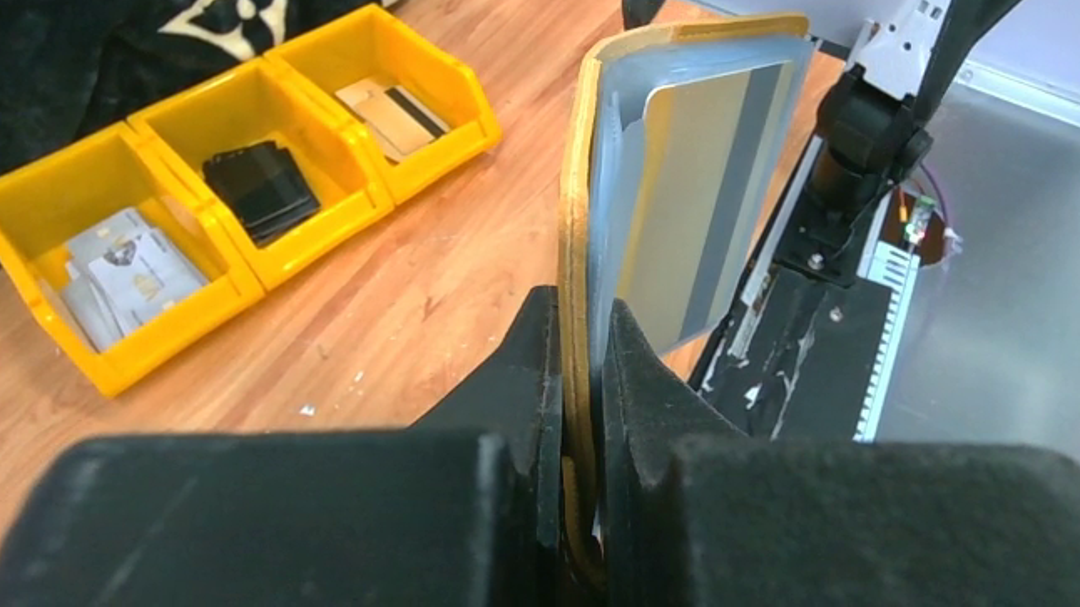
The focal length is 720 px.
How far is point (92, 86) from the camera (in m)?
0.543
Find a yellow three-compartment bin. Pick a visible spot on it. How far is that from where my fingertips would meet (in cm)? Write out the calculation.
Where the fingertips would meet: at (586, 303), depth: about 14.9 cm
Yellow three-compartment bin: at (131, 164), depth: about 57.6 cm
Forward = object depth - fingertip depth = 57.6 - 14.9 = 42.7 cm
Right of the fingertips: about -36.8 cm
Down from the fingertips: about -5.7 cm
Straight-line distance = sqrt(forward^2 + right^2 + down^2) = sqrt(42.7^2 + (-36.8)^2 + (-5.7)^2) = 56.7 cm
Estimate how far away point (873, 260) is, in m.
0.638
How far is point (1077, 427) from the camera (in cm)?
55.0
